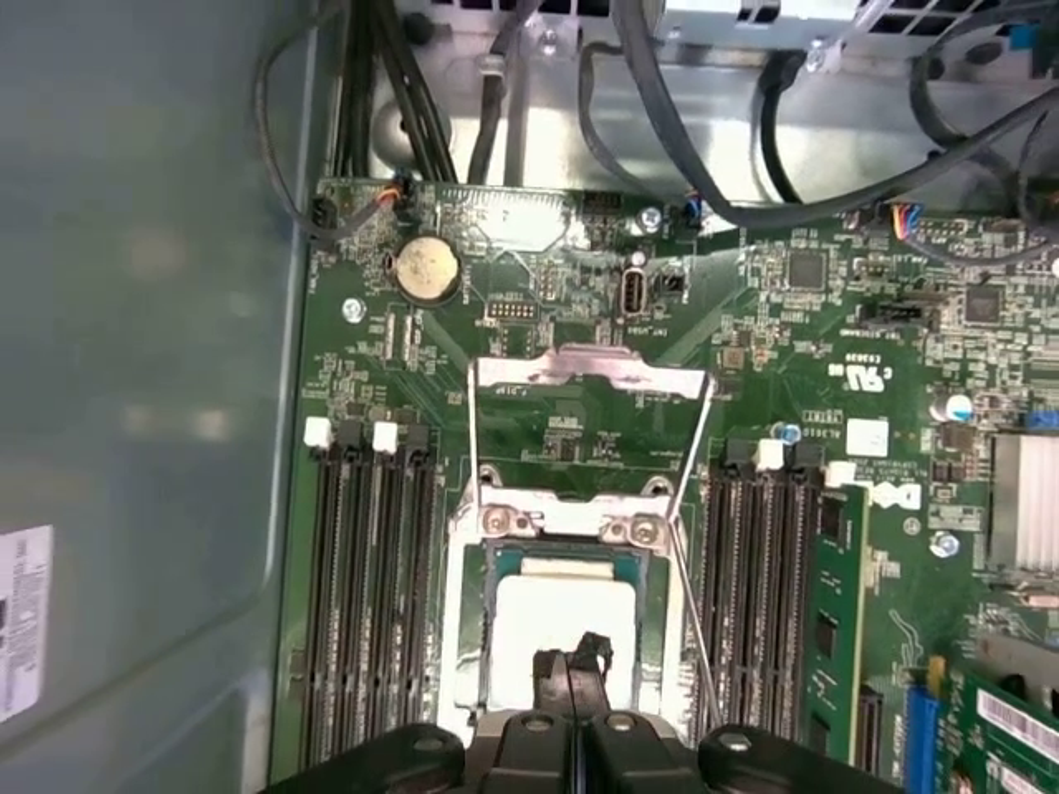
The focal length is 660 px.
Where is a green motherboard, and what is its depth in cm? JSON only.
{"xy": [520, 351], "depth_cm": 21.2}
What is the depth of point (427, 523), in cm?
21.0
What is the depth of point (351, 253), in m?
0.215
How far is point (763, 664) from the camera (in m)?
0.206
